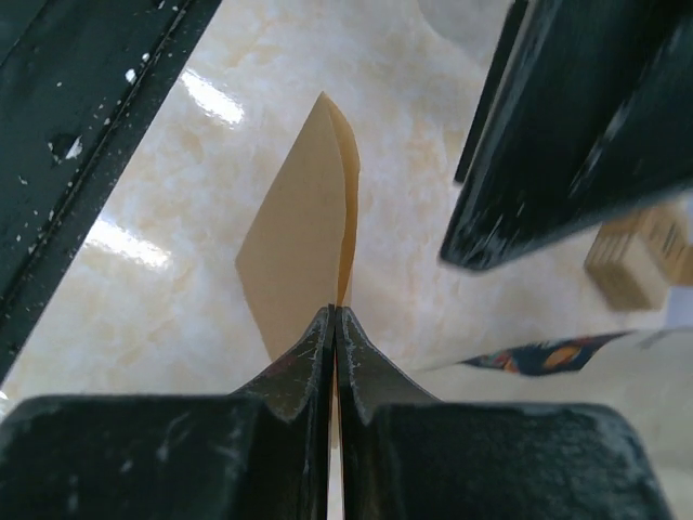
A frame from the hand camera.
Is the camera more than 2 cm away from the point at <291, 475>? yep
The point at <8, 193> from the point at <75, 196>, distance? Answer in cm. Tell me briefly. The distance of the point at <8, 193> from the point at <75, 196> is about 3.4 cm.
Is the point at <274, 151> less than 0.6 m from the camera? yep
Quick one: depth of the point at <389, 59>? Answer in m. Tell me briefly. The distance from the camera to the point at <389, 59> is 0.395 m.
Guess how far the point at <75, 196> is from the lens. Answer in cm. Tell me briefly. Measured from the camera, the point at <75, 196> is 26.8 cm away.
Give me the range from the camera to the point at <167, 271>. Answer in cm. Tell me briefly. Seen from the camera, the point at <167, 271> lies at a depth of 29.4 cm.
